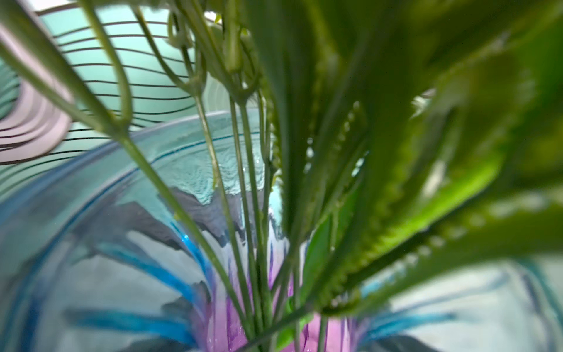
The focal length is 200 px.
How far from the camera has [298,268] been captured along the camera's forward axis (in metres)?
0.08

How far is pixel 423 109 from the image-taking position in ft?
0.20

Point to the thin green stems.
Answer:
(244, 213)

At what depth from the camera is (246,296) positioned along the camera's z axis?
128mm
